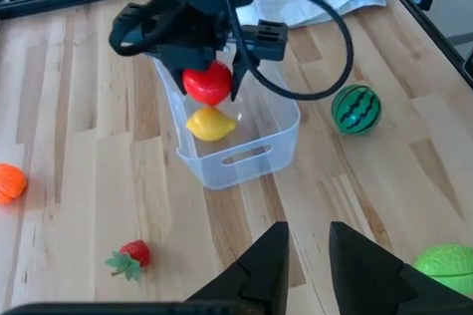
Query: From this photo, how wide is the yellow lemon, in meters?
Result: approx. 0.046 meters
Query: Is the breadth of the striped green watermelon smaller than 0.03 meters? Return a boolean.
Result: false
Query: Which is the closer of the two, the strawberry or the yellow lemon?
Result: the strawberry
